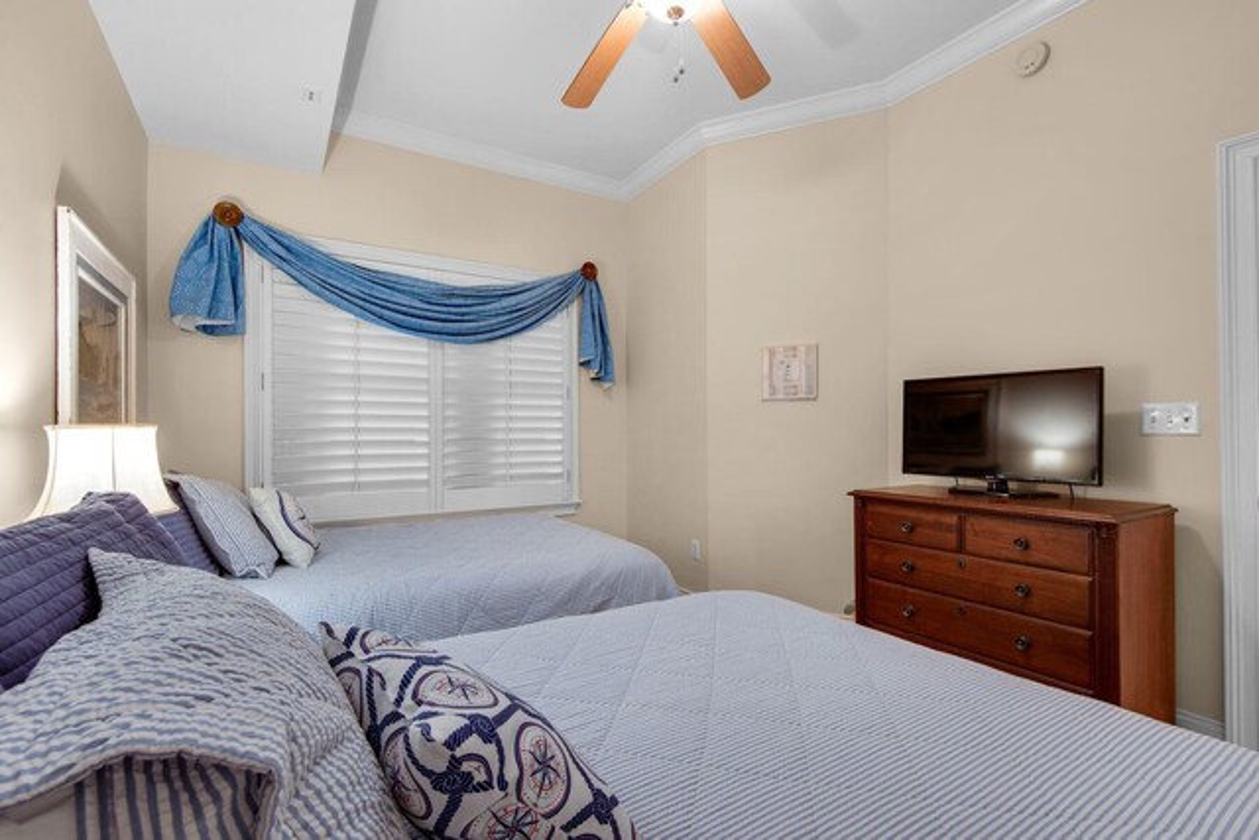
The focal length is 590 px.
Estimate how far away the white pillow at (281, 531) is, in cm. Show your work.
Edges: (258, 487), (308, 566)
True span ~ 36.5 cm
Span in the image = sqrt((308 - 258)**2 + (566 - 487)**2) = 93 px
Distance from the camera = focal length * true span / span in the image = 590 * 36.5 / 93 = 231.6 cm
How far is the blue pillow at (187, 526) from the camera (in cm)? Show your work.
Edges: (164, 479), (217, 574)
True span ~ 36.7 cm
Span in the image = sqrt((217 - 164)**2 + (574 - 479)**2) = 109 px
Distance from the camera = focal length * true span / span in the image = 590 * 36.7 / 109 = 198.7 cm
